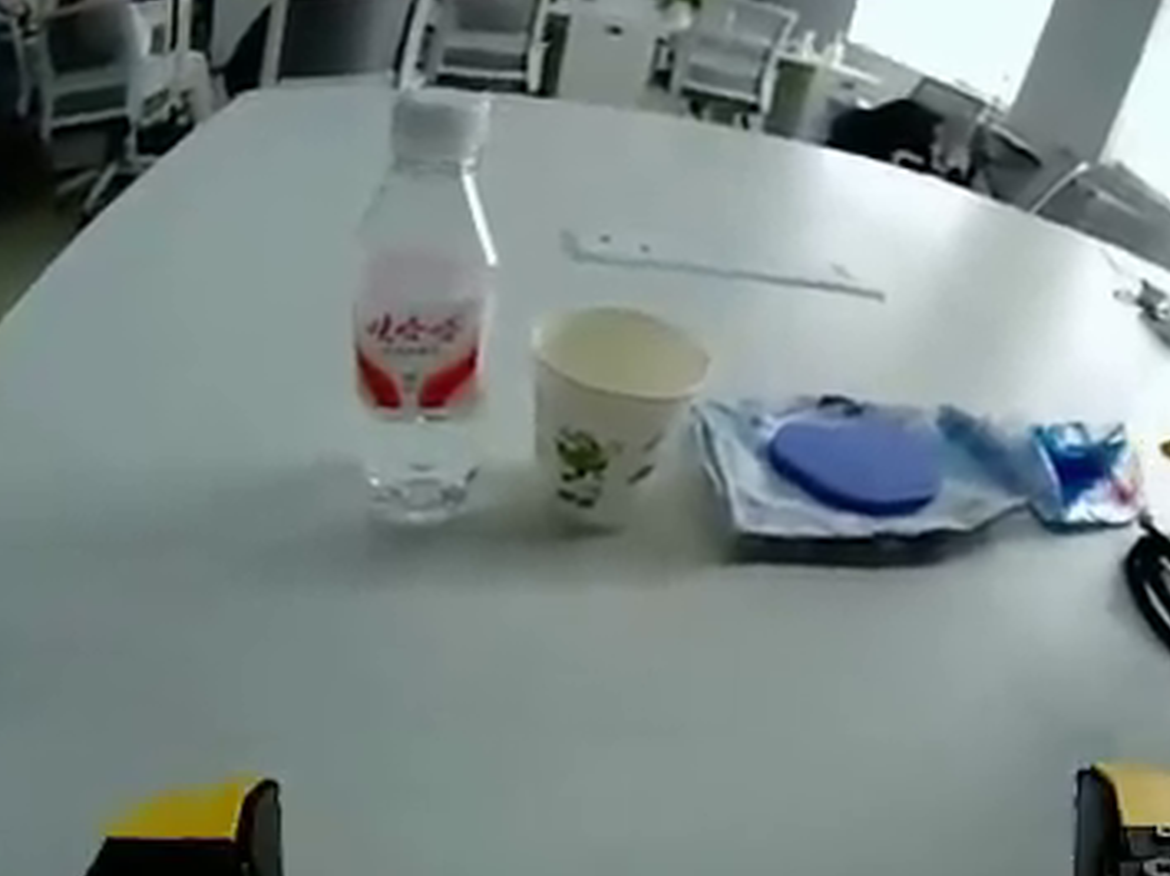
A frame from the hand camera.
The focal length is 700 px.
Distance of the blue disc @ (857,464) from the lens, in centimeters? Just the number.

37.8

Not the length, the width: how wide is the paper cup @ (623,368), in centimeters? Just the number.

5.8

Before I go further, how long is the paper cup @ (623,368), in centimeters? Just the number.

8.8

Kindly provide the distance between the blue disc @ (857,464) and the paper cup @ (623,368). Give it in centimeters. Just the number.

15.3

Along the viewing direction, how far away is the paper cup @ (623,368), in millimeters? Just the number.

299

